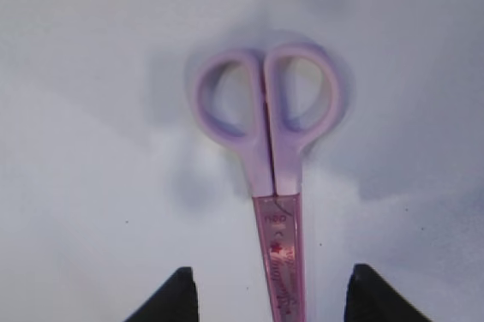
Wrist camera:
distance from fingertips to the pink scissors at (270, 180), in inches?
Looks like 2 in.
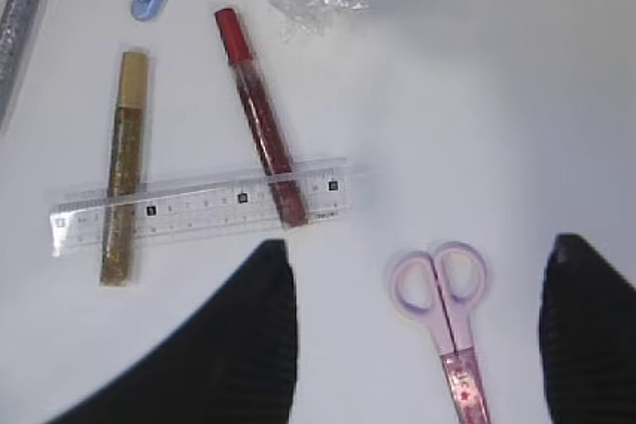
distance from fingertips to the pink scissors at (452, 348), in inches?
Looks like 12 in.
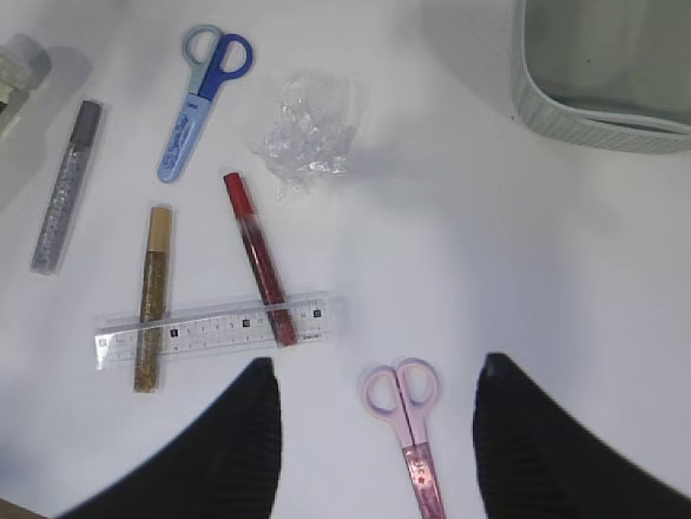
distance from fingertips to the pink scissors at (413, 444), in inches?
Looks like 11 in.
